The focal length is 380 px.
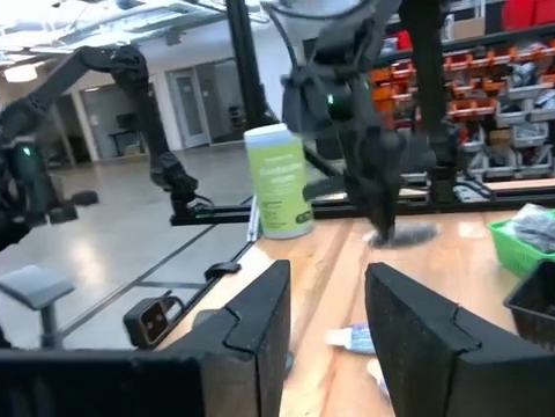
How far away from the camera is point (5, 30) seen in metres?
4.749

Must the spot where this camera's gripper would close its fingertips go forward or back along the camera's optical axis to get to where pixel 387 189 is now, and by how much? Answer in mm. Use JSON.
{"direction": "forward", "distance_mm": 351}

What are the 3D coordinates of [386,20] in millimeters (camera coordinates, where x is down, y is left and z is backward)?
(-238, -139, -469)

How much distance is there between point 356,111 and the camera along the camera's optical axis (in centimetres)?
43.6

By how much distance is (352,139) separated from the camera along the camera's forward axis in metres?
0.442

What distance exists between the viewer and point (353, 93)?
0.434 meters

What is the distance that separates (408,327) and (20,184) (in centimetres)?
64.2

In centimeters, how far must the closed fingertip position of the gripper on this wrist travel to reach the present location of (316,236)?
60.2

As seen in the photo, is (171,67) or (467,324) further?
(171,67)

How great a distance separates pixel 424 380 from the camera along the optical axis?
66mm

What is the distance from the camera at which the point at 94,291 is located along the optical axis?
101.20 inches

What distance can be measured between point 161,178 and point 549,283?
75.6 cm

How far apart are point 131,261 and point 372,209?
9.304ft

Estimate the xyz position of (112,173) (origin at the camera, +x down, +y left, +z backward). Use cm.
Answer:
(-49.0, 229.0, -528.0)

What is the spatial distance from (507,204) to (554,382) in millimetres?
735

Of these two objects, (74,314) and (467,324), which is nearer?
(467,324)

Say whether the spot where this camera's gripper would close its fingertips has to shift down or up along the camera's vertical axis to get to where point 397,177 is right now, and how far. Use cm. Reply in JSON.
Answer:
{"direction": "up", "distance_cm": 5.7}

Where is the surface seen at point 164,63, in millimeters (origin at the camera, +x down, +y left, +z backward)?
(-1961, 1520, -5110)

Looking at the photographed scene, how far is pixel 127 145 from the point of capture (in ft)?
16.767

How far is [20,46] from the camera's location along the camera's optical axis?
190.19 inches

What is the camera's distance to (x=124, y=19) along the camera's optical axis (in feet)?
16.250

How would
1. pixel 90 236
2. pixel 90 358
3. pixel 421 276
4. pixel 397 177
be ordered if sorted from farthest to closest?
pixel 90 236
pixel 421 276
pixel 397 177
pixel 90 358

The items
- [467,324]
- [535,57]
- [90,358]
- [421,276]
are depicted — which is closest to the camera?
[90,358]

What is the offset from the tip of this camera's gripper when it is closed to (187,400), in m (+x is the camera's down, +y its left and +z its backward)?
(-0.001, 0.023, 0.073)

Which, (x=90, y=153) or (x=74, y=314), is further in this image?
(x=90, y=153)

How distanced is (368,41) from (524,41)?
198.1 centimetres

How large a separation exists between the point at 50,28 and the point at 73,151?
1556 millimetres
